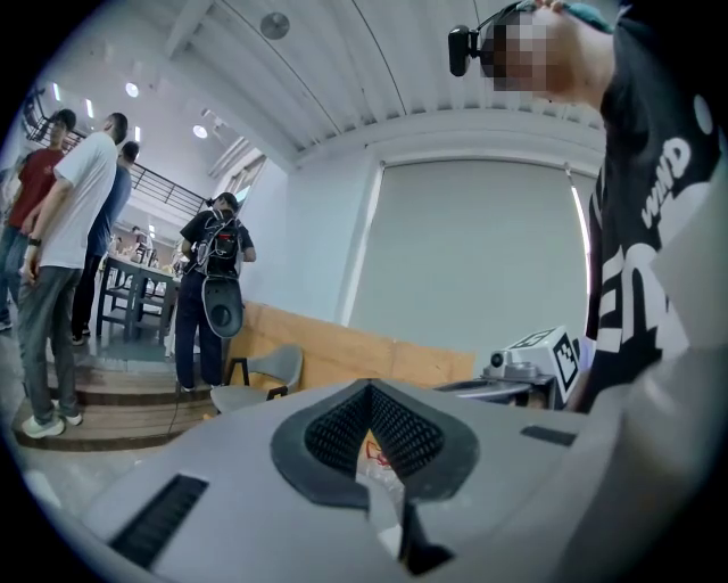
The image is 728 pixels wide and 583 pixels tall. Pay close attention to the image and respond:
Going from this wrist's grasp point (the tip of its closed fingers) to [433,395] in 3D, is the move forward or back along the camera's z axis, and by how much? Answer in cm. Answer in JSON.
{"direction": "back", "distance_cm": 3.2}

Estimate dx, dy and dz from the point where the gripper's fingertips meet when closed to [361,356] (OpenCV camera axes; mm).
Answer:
(-37, 332, 842)

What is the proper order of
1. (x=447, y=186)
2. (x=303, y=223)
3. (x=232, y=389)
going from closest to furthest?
(x=232, y=389), (x=447, y=186), (x=303, y=223)

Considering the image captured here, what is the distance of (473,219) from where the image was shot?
106.1 centimetres

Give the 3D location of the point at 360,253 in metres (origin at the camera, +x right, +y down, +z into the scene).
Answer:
(-0.047, -0.289, 1.313)

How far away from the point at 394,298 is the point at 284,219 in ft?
4.641

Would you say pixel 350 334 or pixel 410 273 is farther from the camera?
pixel 410 273

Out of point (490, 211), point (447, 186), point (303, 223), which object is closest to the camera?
point (490, 211)

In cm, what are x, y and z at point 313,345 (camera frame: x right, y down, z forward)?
(-35.4, 37.1, 109.3)

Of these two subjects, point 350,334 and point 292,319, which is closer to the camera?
point 350,334

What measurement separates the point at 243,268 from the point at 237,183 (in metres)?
4.646

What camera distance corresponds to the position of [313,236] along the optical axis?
1.391m

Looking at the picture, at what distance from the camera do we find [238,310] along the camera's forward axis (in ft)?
3.594

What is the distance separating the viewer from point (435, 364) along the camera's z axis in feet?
2.611

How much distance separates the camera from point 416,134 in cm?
117.9

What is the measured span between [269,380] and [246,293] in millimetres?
1006

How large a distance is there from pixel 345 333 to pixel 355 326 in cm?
21.0

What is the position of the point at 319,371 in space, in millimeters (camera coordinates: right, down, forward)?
(-306, 531, 1034)

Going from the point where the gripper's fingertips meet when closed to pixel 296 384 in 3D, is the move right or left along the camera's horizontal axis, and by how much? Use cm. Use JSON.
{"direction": "left", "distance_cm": 42.8}

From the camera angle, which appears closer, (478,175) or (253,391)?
(253,391)

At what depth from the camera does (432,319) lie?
104.2 centimetres

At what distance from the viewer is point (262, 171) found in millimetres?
2395

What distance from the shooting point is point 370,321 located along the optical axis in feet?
3.930

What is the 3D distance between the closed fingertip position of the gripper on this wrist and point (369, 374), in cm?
90.4

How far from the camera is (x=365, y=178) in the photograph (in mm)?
1313

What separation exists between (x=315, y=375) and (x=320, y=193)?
5.198 ft

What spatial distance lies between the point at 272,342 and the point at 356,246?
1014 mm
